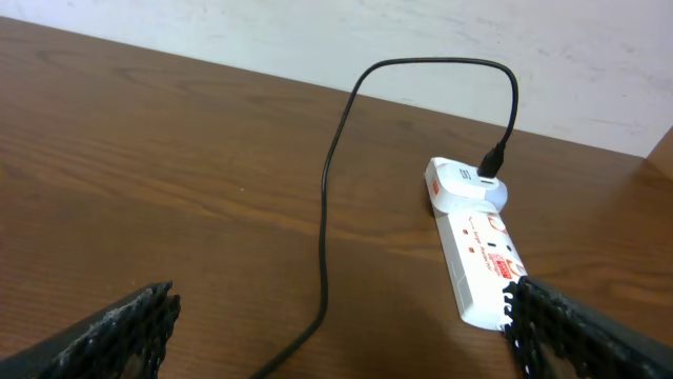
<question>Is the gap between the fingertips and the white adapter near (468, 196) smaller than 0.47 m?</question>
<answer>Yep</answer>
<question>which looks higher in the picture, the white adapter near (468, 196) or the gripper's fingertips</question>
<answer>The white adapter near (468, 196)</answer>
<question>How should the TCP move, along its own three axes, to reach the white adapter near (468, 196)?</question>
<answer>Right 0.123 m, down 0.066 m, forward 0.210 m</answer>
